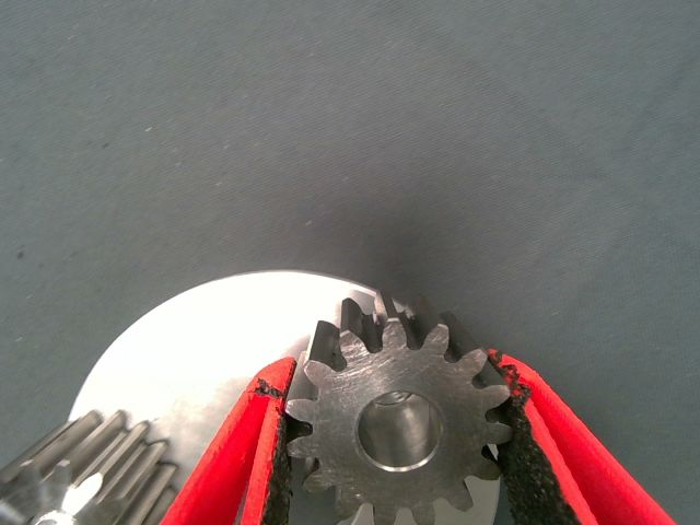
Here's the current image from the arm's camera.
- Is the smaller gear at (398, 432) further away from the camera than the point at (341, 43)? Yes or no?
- No
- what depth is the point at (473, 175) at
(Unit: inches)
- It's roughly 5.0 in from the lens.
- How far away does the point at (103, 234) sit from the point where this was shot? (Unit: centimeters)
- The depth is 12.2 cm.
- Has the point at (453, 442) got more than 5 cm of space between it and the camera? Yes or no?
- Yes
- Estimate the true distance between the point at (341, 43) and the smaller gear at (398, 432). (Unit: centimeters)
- Straight line: 10.3 cm.
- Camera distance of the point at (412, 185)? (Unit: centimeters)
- Depth: 12.6 cm.
